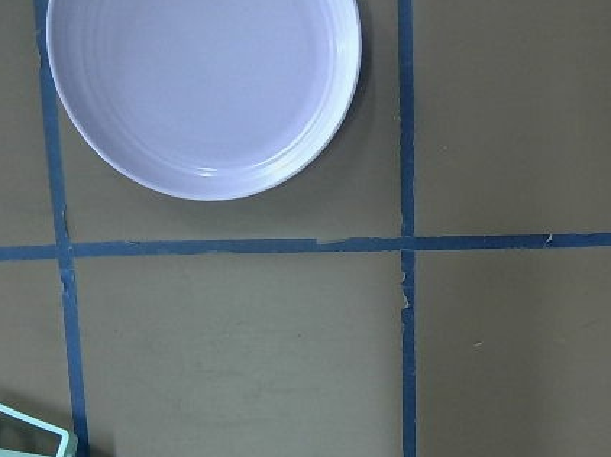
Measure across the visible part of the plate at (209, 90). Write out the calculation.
True size ≈ 19.3 cm
Edge pixels: (58, 91), (354, 91)
Size in the image = 354 - 58 = 296 px
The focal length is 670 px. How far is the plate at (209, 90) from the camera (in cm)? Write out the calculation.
Distance = focal length × true size / size in the image = 670 × 19.3 / 296 = 43.7 cm
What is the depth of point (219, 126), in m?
0.460
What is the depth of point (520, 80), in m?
0.462
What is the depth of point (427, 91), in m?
0.462
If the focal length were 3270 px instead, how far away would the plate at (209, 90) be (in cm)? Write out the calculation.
Distance = focal length × true size / size in the image = 3270 × 19.3 / 296 = 213.2 cm
